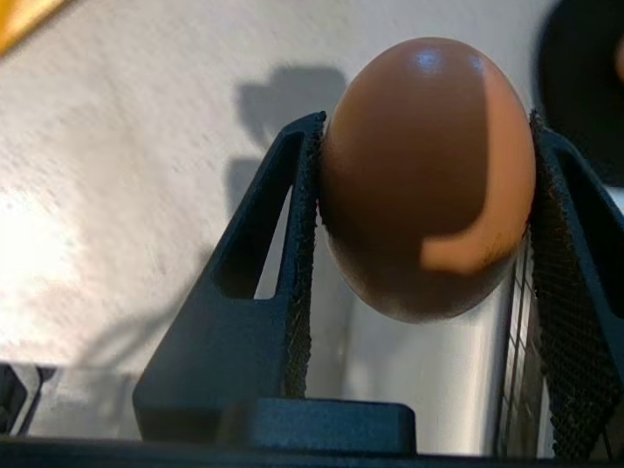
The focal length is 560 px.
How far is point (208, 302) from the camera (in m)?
0.079
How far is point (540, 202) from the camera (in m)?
0.104
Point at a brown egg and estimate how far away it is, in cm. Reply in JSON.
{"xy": [427, 147], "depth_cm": 9.4}
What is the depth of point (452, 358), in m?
0.286
